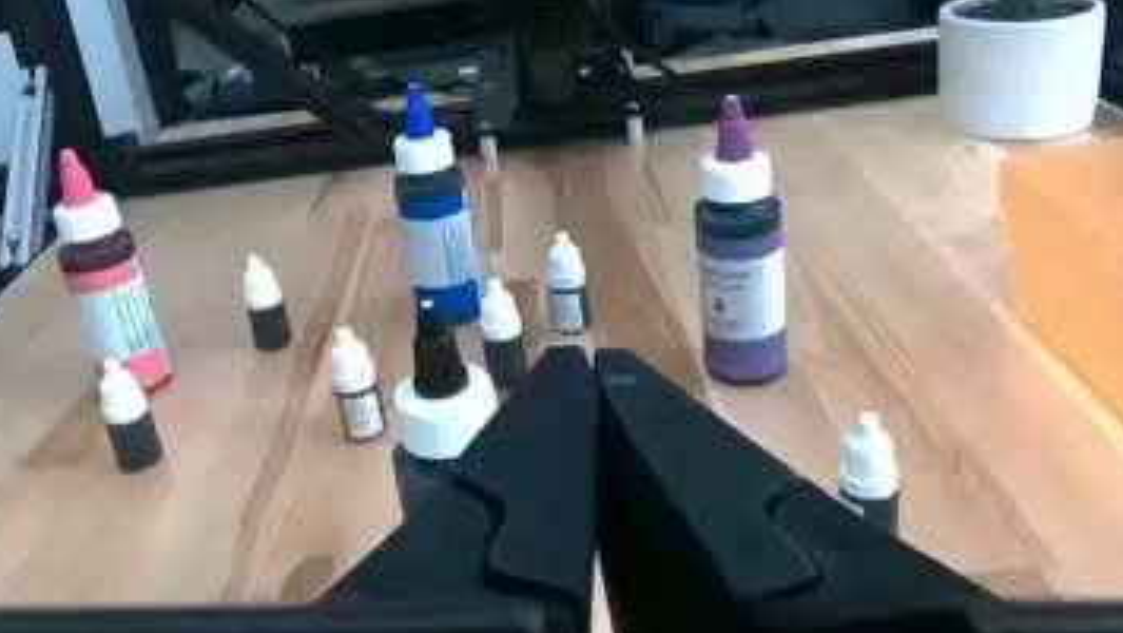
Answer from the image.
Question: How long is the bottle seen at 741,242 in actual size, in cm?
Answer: 11.6 centimetres.

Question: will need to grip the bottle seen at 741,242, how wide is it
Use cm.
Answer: 3.3 centimetres.

